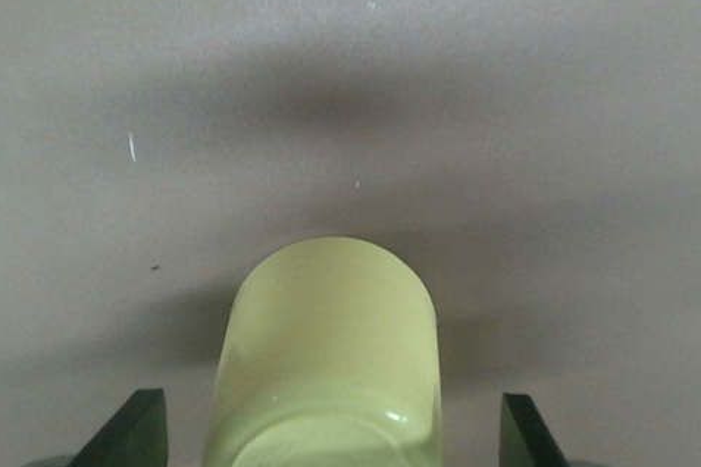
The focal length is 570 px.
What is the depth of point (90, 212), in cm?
19.2
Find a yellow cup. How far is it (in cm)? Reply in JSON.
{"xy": [322, 457], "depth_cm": 12.2}
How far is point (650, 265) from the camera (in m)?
0.206
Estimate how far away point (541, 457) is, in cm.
11.7
